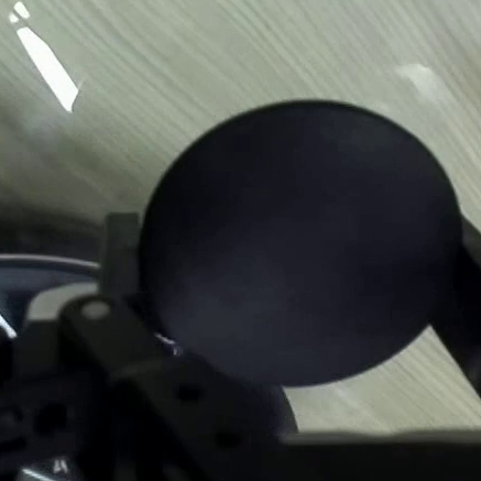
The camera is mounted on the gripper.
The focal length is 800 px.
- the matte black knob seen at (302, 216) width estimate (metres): 0.057
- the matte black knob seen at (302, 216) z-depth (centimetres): 14.3
